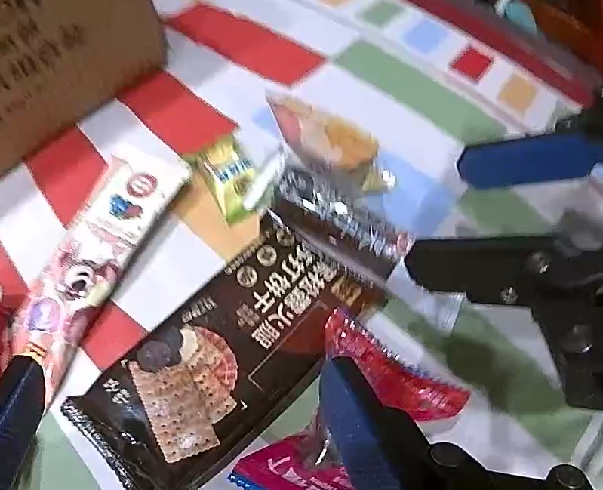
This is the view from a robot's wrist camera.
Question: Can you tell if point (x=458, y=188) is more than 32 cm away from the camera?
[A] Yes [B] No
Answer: B

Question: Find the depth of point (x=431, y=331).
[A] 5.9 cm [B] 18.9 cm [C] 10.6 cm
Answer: B

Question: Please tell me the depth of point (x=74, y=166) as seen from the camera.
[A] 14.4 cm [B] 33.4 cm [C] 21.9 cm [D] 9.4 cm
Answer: C

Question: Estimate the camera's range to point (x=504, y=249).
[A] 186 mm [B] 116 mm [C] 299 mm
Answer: B

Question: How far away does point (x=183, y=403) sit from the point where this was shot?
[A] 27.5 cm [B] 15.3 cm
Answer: B

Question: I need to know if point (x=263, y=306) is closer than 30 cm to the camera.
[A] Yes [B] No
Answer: A

